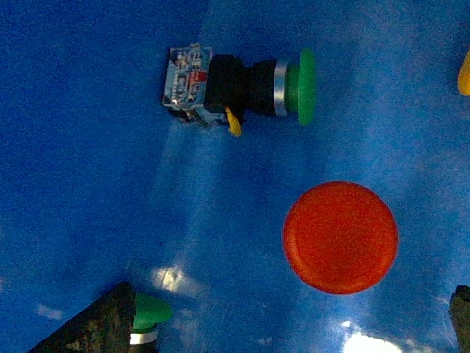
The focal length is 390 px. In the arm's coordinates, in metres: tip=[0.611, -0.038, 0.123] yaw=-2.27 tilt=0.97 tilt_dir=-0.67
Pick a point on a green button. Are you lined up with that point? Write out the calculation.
Green button: at (254, 85)
Going straight down, the gripper lands at: (274, 342)
Gap right in the image ≈ -0.011 m
Gap up in the image ≈ 0.115 m
Image right, in the arm's axes = (cos(yaw), sin(yaw)) = (cos(-2.27), sin(-2.27)) = (-0.644, -0.765)
Image up, in the arm's axes = (-sin(yaw), cos(yaw)) = (0.765, -0.644)
Move = gap right × image right + gap up × image up = -0.011 × (-0.644, -0.765) + 0.115 × (0.765, -0.644) = (0.095, -0.066) m
Goal = tip + move = (0.611, -0.038) + (0.095, -0.066) = (0.706, -0.104) m
Length of the move = √(0.095² + (-0.066)²) = 0.116 m
Lined up (within 0.02 m)? 0.116 ≥ 0.02, so no
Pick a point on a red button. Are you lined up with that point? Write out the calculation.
Red button: at (341, 236)
Going straight down, the gripper lands at: (274, 342)
Gap right in the image ≈ 0.019 m
Gap up in the image ≈ 0.021 m
Image right, in the arm's axes = (cos(yaw), sin(yaw)) = (cos(-2.27), sin(-2.27)) = (-0.644, -0.765)
Image up, in the arm's axes = (-sin(yaw), cos(yaw)) = (0.765, -0.644)
Move = gap right × image right + gap up × image up = 0.019 × (-0.644, -0.765) + 0.021 × (0.765, -0.644) = (0.004, -0.028) m
Goal = tip + move = (0.611, -0.038) + (0.004, -0.028) = (0.615, -0.066) m
Length of the move = √(0.004² + (-0.028)²) = 0.028 m
Lined up (within 0.02 m)? 0.028 ≥ 0.02, so no
